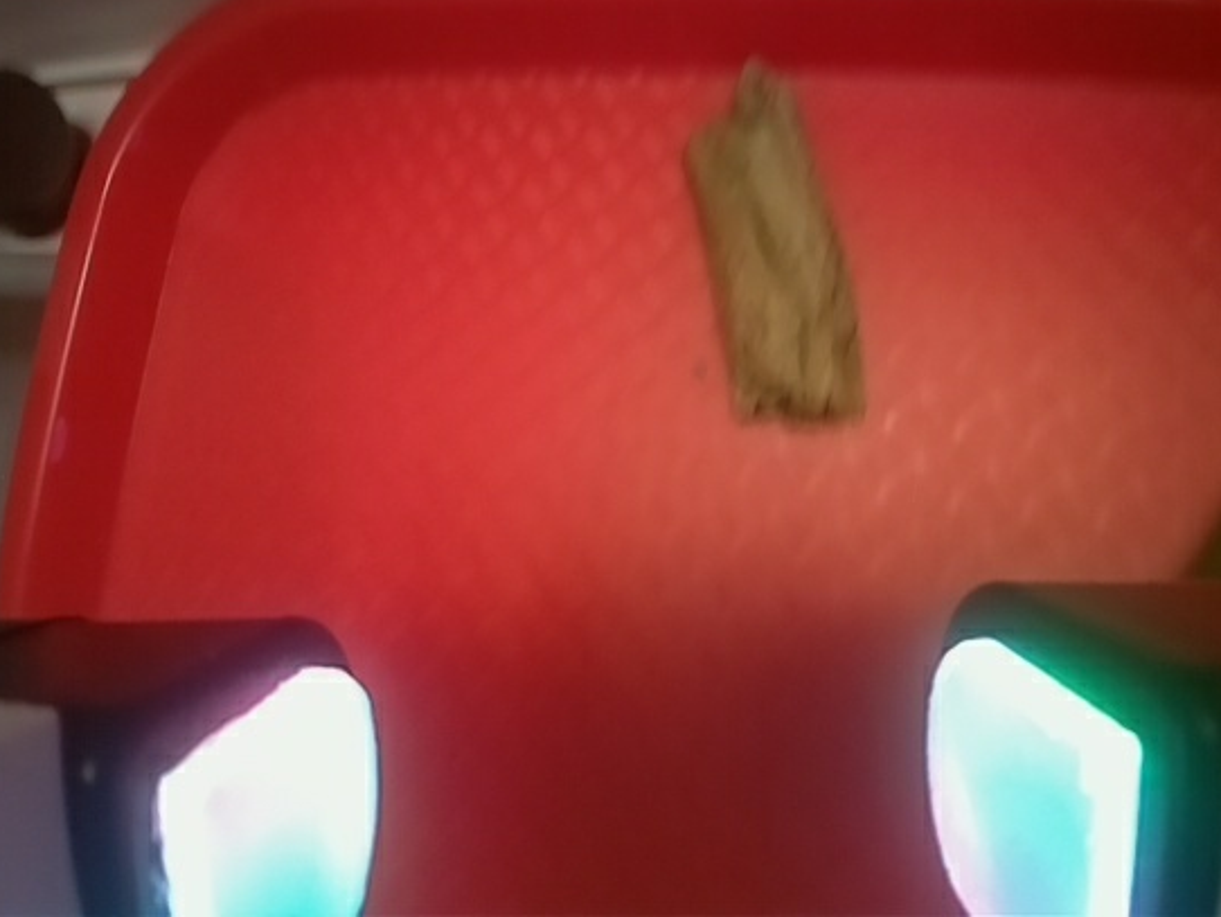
### The wood chip: how wide? Spell it out.
one inch

### how long is the wood chip
Spell it out.
three inches

### Work out how far the red tray seen at (384, 5) is from the wood chip seen at (776, 262). Spell it out.
four inches

### The wood chip — depth? Spell it out.
five inches

